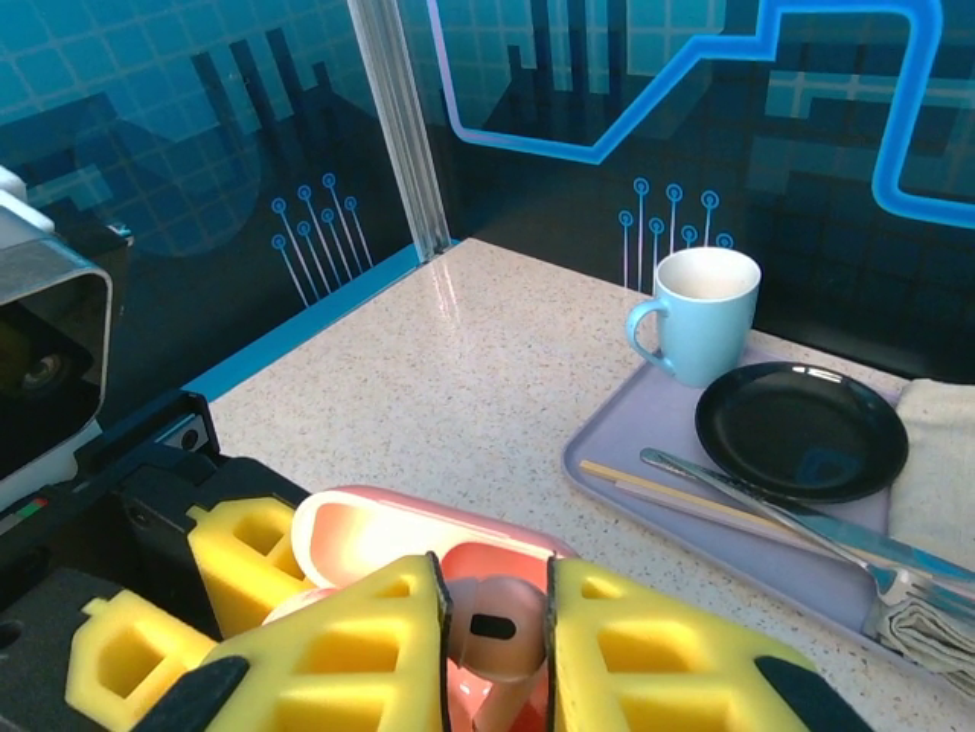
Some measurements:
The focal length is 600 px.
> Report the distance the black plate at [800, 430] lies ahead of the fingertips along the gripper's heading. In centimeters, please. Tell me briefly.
33 cm from the fingertips.
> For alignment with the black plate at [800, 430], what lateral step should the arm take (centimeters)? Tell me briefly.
Probably 24 cm right.
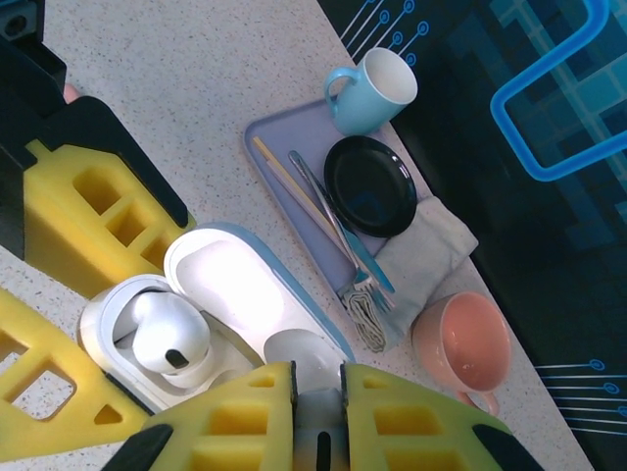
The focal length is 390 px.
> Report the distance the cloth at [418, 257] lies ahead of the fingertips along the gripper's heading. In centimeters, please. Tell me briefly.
38 cm from the fingertips.
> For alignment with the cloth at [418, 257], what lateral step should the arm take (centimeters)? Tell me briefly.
Probably 14 cm right.
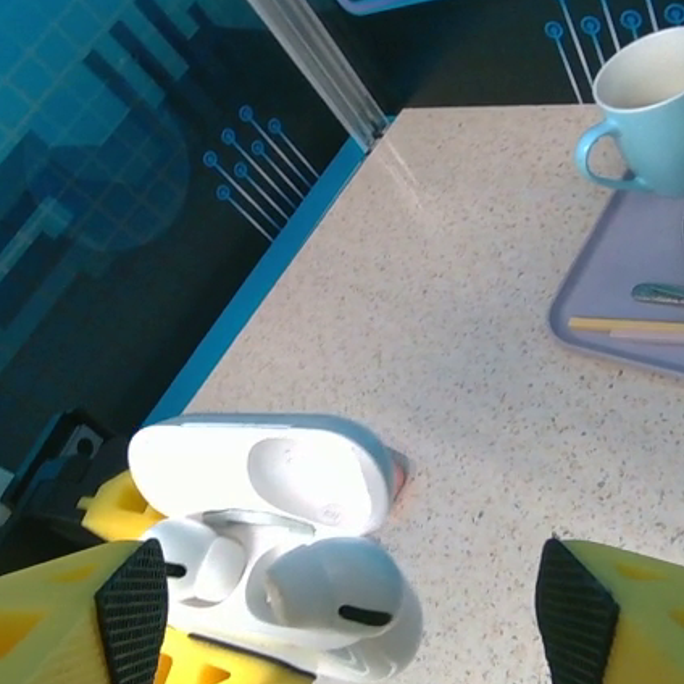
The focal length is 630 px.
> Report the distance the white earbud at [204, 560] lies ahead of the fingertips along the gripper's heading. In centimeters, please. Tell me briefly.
2 cm from the fingertips.
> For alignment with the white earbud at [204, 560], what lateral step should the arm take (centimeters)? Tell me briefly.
Probably 3 cm left.
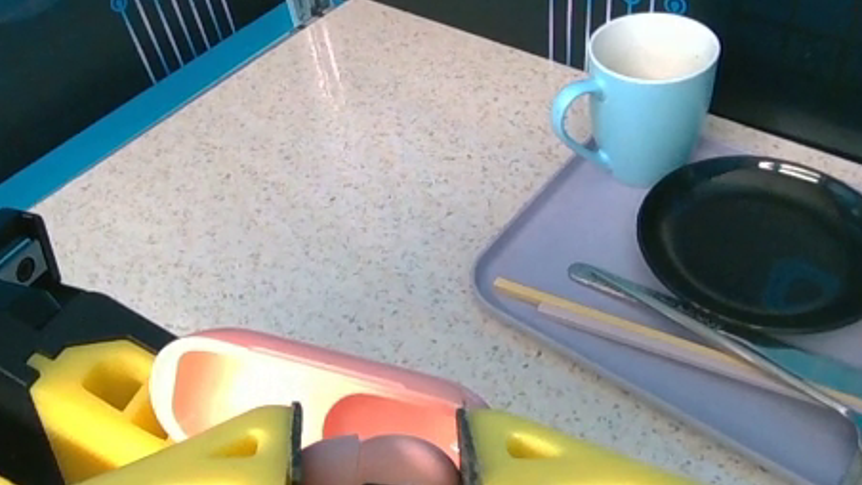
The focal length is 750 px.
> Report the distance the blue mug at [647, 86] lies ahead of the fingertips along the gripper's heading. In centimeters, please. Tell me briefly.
38 cm from the fingertips.
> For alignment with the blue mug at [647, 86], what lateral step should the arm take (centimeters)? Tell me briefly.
Probably 17 cm right.
